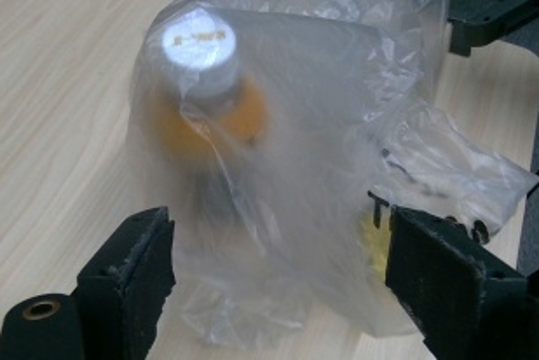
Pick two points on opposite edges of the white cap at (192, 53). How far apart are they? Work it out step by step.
Real size ≈ 2.7 cm
Edges: (166, 57), (235, 49)
Apparent size = √((235 − 166)² + (57 − 49)²) = 69 px
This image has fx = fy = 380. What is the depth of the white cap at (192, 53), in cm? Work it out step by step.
Depth = focal length × real size / apparent size = 380 × 2.7 / 69 = 14.9 cm
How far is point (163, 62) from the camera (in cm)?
14.8
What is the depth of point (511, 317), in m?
0.068
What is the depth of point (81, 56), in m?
0.360
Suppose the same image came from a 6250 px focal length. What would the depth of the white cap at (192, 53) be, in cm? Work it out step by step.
Depth = focal length × real size / apparent size = 6250 × 2.7 / 69 = 244.6 cm
